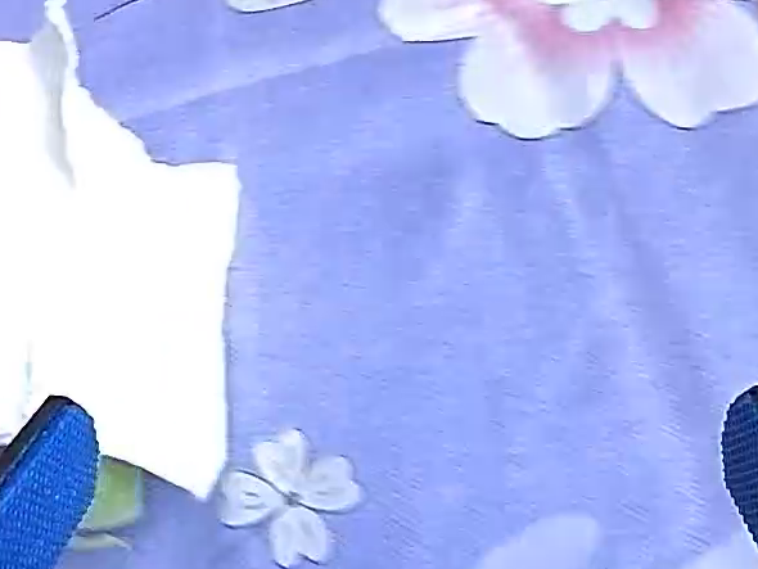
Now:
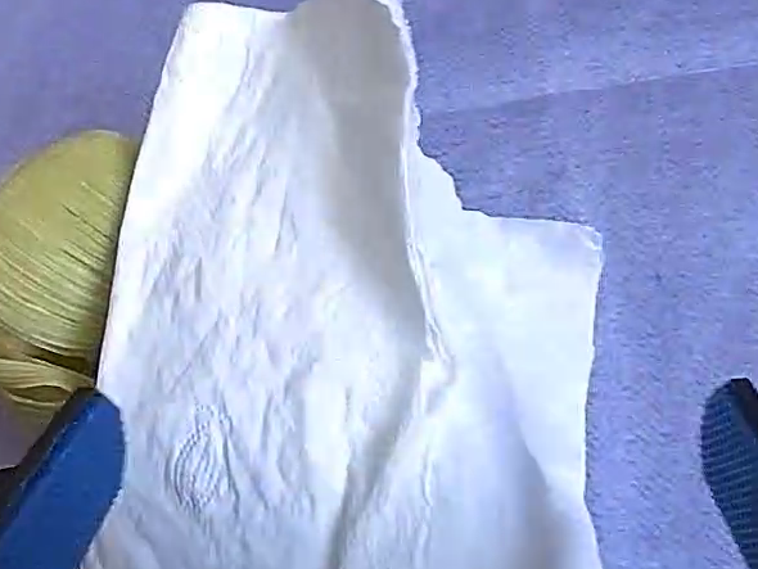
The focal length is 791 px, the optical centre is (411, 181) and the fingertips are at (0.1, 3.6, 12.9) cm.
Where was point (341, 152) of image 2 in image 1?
[41, 111]
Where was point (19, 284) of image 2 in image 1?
out of view
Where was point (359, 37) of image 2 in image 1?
[45, 47]
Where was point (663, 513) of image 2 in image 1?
[280, 339]
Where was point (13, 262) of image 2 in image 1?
out of view
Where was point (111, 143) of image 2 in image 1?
out of view
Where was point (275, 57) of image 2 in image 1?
[20, 69]
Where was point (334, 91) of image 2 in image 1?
[47, 82]
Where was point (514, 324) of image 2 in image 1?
[172, 223]
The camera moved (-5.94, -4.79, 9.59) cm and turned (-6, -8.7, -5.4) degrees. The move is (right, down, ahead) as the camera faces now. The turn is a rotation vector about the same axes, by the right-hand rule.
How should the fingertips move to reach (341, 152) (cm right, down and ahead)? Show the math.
Match in image 1: (41, 111)
Lens distortion: too large to triangulate
Estimated depth ≈ 13.0 cm
Right of the camera = (x − centre x) × depth / focal length = (341 − 411) × 13.0 / 791 = -1.2 cm
Down from the camera = (y − centre y) × depth / focal length = (152 − 181) × 13.0 / 791 = -0.5 cm
Offset = (right, down, depth) − fingertips = (-1.2, -0.5, 13.0) − (0.1, 3.6, 12.9) = (-1.3, -4.1, 0.1) cm
Between the fingers? no
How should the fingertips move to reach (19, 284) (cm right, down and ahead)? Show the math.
Match in image 1: out of view, so can't triangulate
Estimated depth ≈ 14.3 cm
Right of the camera ≈ -7.8 cm
Down from the camera ≈ 2.1 cm
Offset = (right, down, depth) − fingertips = (-7.8, 2.1, 14.3) − (0.1, 3.6, 12.9) = (-7.9, -1.5, 1.4) cm
Between the fingers? no
